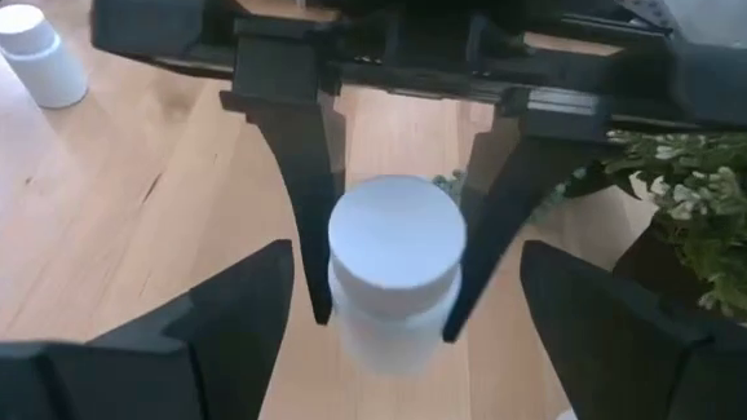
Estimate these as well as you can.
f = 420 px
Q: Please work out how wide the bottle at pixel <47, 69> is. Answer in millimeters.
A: 41 millimeters
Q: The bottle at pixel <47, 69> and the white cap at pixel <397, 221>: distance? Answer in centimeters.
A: 34.5 centimeters
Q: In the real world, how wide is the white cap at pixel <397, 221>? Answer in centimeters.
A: 3.5 centimeters
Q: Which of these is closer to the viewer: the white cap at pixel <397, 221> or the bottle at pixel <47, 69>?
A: The white cap
